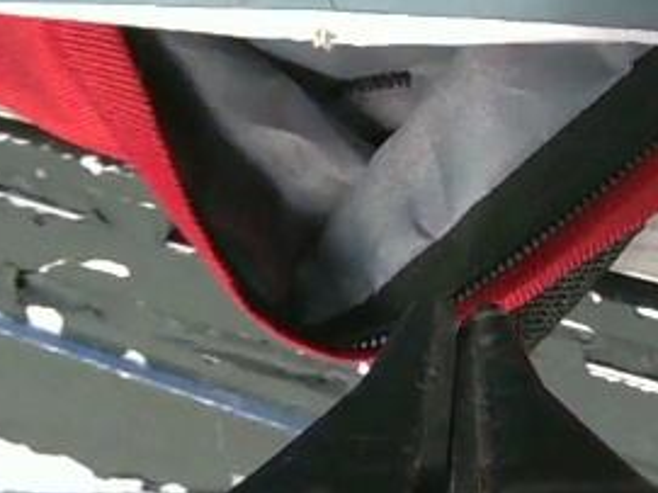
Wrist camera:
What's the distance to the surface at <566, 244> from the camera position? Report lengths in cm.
Approximately 15.6 cm.

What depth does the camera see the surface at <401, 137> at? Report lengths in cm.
Around 16.9 cm.

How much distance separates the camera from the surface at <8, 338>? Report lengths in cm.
Depth: 30.4 cm.

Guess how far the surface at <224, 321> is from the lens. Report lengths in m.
Maybe 0.261 m.

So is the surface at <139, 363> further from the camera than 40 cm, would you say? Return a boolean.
False

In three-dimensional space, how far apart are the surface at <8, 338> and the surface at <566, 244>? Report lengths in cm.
Roughly 19.4 cm.

